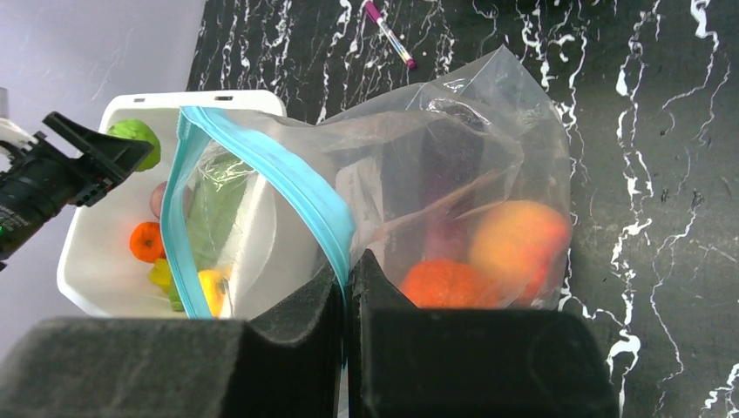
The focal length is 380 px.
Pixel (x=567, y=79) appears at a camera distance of 38.1 centimeters.
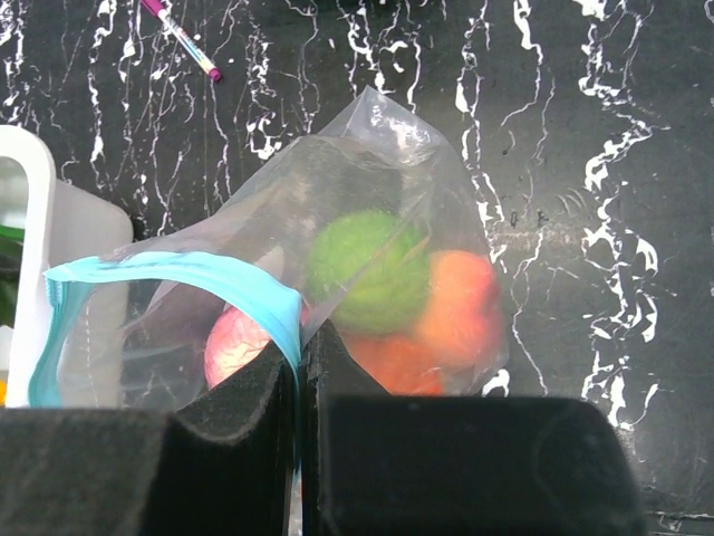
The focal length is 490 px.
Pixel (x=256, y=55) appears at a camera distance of 46.3 centimeters.
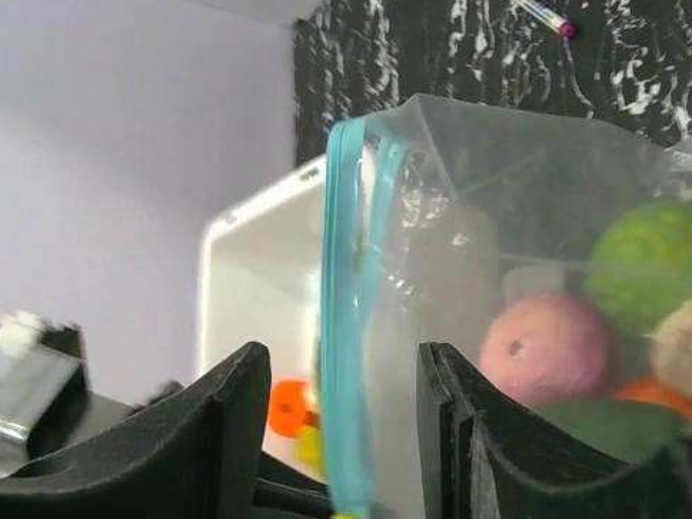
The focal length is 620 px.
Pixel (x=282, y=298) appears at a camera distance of 81.2 centimeters.
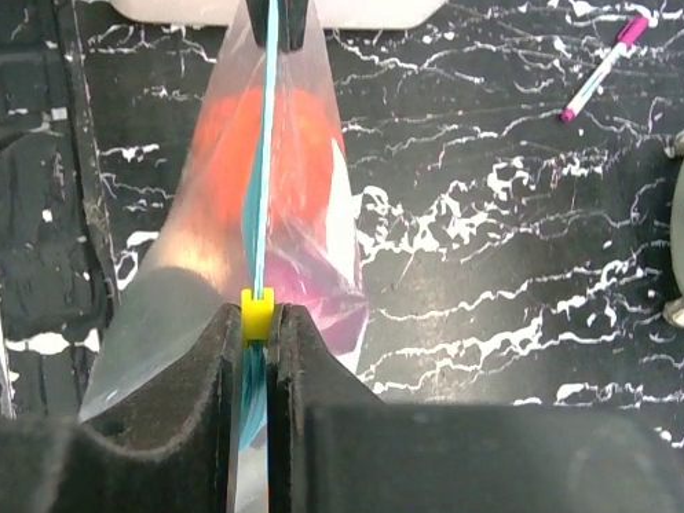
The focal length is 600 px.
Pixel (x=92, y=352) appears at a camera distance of 40.1 centimeters.
